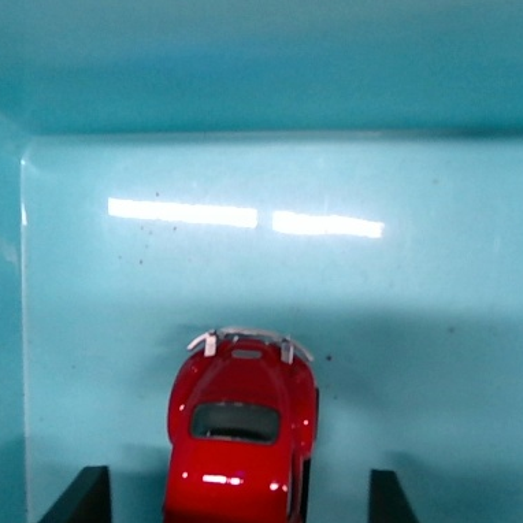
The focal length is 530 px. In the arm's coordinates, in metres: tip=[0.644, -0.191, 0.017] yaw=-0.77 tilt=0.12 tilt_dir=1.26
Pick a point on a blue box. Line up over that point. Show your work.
Blue box: pixel (437, 175)
Going straight down, the gripper lands at: (243, 490)
Error right in the image ≈ 0.062 m
Error up in the image ≈ 0.098 m
Image right, in the arm's axes = (cos(yaw), sin(yaw)) = (cos(-0.77), sin(-0.77)) = (0.718, -0.696)
Image up, in the arm's axes = (-sin(yaw), cos(yaw)) = (0.696, 0.718)
Move = error right × image right + error up × image up = 0.062 × (0.718, -0.696) + 0.098 × (0.696, 0.718) = (0.113, 0.027) m
Target = tip + move = (0.644, -0.191) + (0.113, 0.027) = (0.757, -0.164) m
Length of the move = √(0.113² + 0.027²) = 0.116 m
Lined up before moving (within 0.02 m)? 0.116 ≥ 0.02, so no
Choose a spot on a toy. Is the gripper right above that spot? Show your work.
Toy: pixel (243, 404)
Going straight down, the gripper lands at: (243, 490)
Error right in the image ≈ 0.002 m
Error up in the image ≈ 0.031 m
Image right, in the arm's axes = (cos(yaw), sin(yaw)) = (cos(-0.77), sin(-0.77)) = (0.718, -0.696)
Image up, in the arm's axes = (-sin(yaw), cos(yaw)) = (0.696, 0.718)
Move = error right × image right + error up × image up = 0.002 × (0.718, -0.696) + 0.031 × (0.696, 0.718) = (0.023, 0.021) m
Target = tip + move = (0.644, -0.191) + (0.023, 0.021) = (0.667, -0.170) m
Length of the move = √(0.023² + 0.021²) = 0.031 m
Lined up (within 0.02 m)? 0.031 ≥ 0.02, so no
